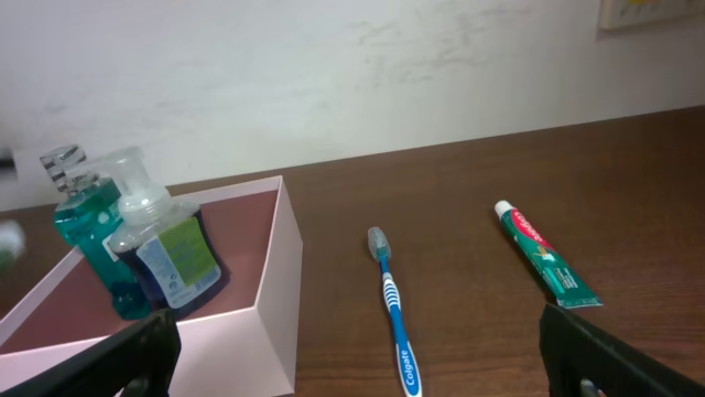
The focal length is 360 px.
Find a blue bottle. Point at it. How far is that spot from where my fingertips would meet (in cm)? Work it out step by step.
Where the fingertips would meet: pixel (348, 328), depth ~ 9.5 cm
Blue bottle: pixel (86, 215), depth ~ 31.0 cm
Forward = object depth - fingertip depth = 31.0 - 9.5 = 21.5 cm
Right of the fingertips ~ -23.0 cm
Down from the fingertips ~ -1.9 cm
Straight-line distance = sqrt(forward**2 + right**2 + down**2) = sqrt(21.5**2 + (-23.0)**2 + (-1.9)**2) = 31.5 cm
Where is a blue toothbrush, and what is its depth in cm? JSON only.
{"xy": [378, 244], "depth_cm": 37.2}
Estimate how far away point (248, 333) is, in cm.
22.7
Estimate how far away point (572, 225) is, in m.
0.369
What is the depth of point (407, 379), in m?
0.249
